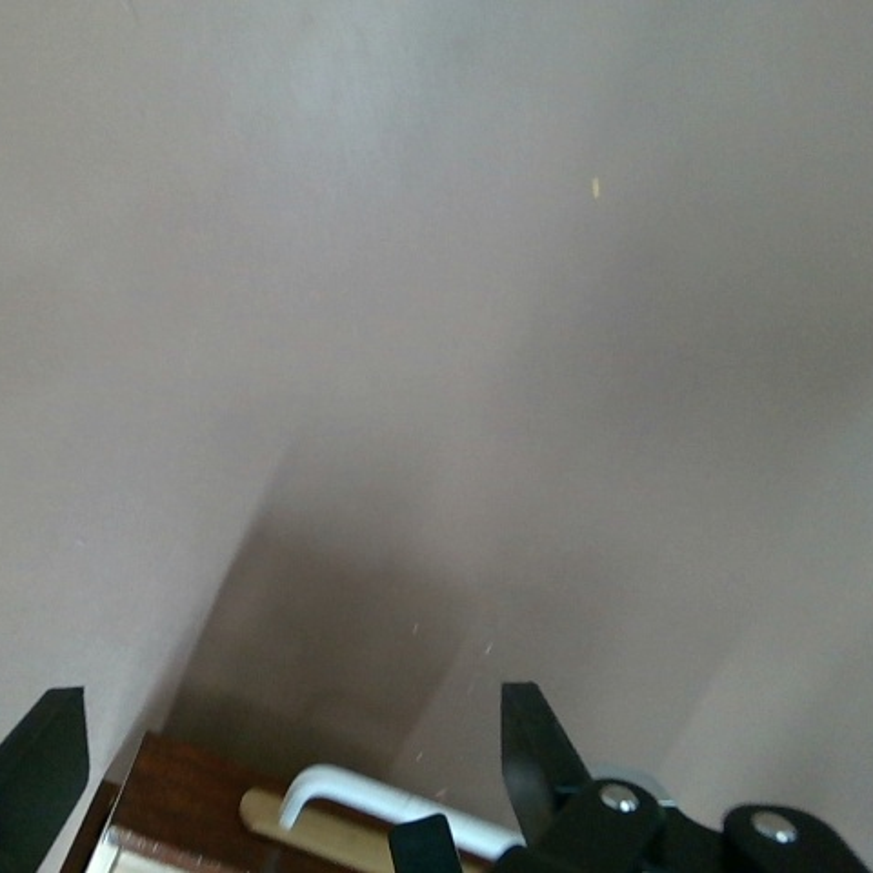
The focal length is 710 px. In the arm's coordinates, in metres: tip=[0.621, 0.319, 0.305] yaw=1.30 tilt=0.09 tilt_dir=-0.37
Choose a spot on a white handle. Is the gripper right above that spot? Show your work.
White handle: at (479, 837)
Going straight down, the gripper lands at: (323, 433)
Offset right in the image ≈ 0.081 m
Offset up in the image ≈ -0.189 m
Image right, in the arm's axes = (cos(yaw), sin(yaw)) = (cos(1.30), sin(1.30)) = (0.267, 0.964)
Image up, in the arm's axes = (-sin(yaw), cos(yaw)) = (-0.964, 0.267)
Move = offset right × image right + offset up × image up = 0.081 × (0.267, 0.964) + (-0.189) × (-0.964, 0.267) = (0.204, 0.028) m
Goal = tip + move = (0.621, 0.319) + (0.204, 0.028) = (0.825, 0.347) m
Length of the move = √(0.204² + 0.028²) = 0.206 m
Lined up (within 0.02 m)? 0.206 ≥ 0.02, so no
